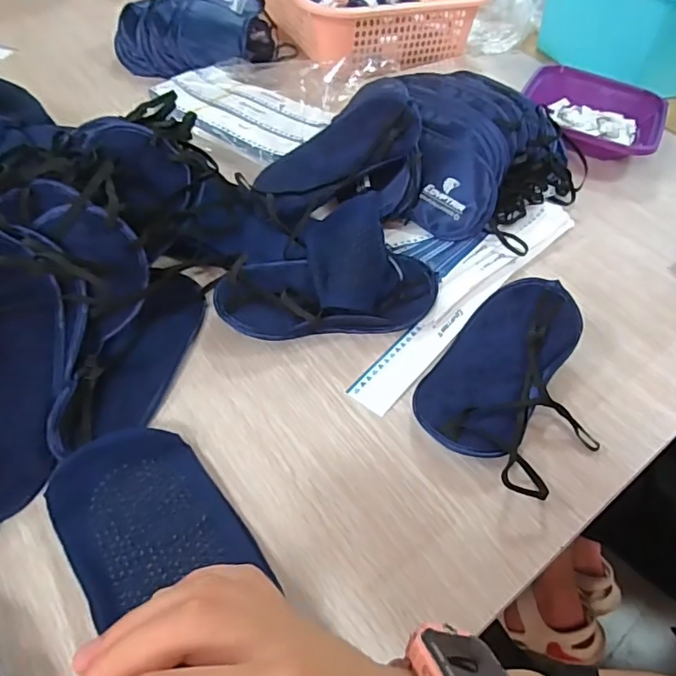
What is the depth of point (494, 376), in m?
0.389
